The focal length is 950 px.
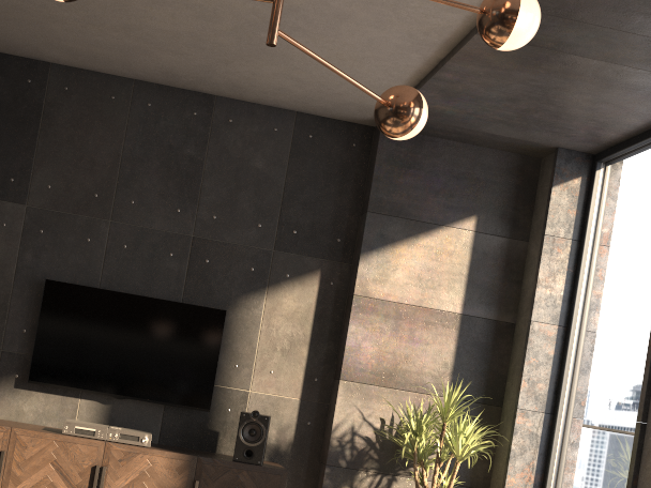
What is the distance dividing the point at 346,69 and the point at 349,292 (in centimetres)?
164

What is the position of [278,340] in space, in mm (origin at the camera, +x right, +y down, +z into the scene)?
(-330, 688, 6707)

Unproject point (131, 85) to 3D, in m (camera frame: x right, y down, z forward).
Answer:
(-1.37, -1.11, 6.73)

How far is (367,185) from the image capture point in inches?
272

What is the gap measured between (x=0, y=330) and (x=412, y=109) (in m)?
4.01

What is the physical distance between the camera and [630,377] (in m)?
5.71

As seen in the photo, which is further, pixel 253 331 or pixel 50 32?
pixel 253 331

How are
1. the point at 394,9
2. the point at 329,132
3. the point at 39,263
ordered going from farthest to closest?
the point at 329,132, the point at 39,263, the point at 394,9

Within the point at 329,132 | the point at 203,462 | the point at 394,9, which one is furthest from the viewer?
the point at 329,132

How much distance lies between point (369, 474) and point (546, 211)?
2.18 m

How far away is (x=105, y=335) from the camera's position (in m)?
6.39

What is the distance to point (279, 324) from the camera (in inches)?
265

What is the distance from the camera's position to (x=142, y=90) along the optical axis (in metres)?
6.74

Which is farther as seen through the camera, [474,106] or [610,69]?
[474,106]

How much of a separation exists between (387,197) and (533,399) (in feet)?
5.65

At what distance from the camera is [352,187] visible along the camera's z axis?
22.8 feet

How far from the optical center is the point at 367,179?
6944 mm

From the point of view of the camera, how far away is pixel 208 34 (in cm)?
570

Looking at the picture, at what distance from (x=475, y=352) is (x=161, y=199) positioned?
2.48 metres

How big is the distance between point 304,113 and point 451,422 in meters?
2.45

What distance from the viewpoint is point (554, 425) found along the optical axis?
253 inches

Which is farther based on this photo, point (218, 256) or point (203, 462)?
point (218, 256)

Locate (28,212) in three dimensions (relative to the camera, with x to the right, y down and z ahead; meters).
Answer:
(-2.06, -0.22, 6.47)
